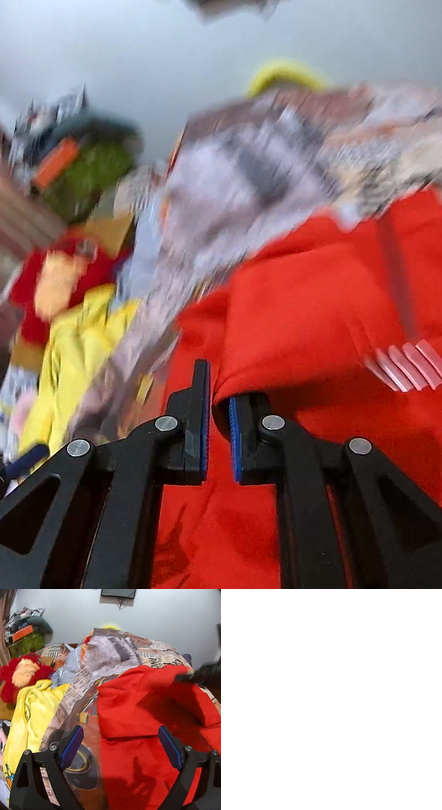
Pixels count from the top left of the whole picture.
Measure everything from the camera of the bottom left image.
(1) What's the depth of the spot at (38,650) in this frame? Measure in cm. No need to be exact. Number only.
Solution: 73
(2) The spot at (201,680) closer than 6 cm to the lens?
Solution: No.
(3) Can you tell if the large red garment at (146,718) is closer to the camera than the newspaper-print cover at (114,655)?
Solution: Yes.
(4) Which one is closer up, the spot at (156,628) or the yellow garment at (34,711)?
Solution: yellow garment at (34,711)
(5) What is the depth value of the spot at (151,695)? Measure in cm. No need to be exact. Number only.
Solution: 32
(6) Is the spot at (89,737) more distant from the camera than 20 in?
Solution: No.
